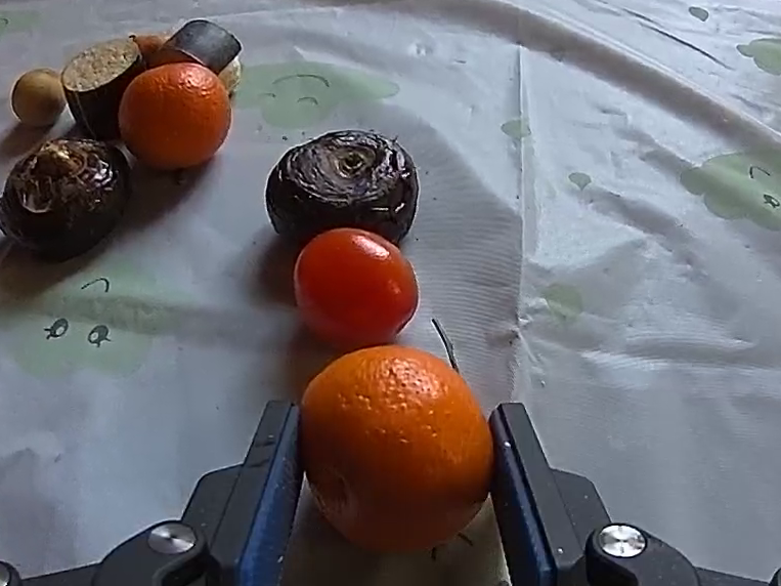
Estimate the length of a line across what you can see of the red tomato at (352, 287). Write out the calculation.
Physical size ≈ 2.9 cm
Edge pixels: (295, 300), (414, 275)
Apparent size = √((414 - 295)² + (300 - 275)²) = 122 px
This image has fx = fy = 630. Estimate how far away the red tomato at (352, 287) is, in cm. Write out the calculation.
Depth = focal length · physical size / apparent size = 630 · 2.9 / 122 = 15.0 cm
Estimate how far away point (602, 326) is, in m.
0.161
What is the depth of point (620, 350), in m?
0.155
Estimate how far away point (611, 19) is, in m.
0.276
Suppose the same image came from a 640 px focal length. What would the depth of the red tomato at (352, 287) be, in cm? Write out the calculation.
Depth = focal length · physical size / apparent size = 640 · 2.9 / 122 = 15.2 cm
